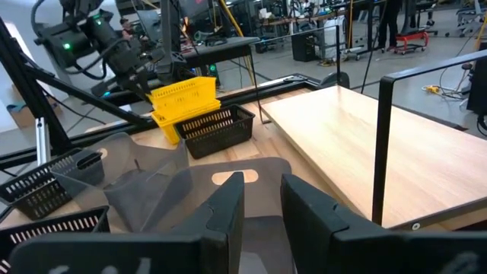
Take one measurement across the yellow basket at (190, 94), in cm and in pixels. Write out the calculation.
Physical size: about 14.7 cm
Opposite edges: (153, 107), (215, 88)
Size in pixels = sqrt((215 - 153)^2 + (107 - 88)^2) = 65 px
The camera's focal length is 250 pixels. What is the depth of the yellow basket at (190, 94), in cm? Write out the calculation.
Distance = focal length * physical size / size in pixels = 250 * 14.7 / 65 = 56.5 cm
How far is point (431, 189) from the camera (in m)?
0.26
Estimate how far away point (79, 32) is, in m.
0.48
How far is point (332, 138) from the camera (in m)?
0.40
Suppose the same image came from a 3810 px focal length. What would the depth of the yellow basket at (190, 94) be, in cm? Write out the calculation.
Distance = focal length * physical size / size in pixels = 3810 * 14.7 / 65 = 861.6 cm
